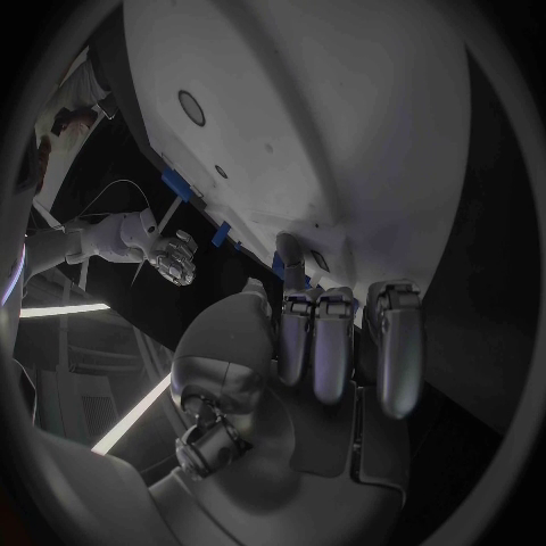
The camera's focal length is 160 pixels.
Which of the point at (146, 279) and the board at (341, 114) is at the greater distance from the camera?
point at (146, 279)

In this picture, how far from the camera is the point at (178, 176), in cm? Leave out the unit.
20.8

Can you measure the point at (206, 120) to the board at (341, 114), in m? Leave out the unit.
0.072

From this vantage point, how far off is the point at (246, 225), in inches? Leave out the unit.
9.4

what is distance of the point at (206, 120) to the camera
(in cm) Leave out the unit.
6.5

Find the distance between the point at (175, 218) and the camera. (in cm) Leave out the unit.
106.3

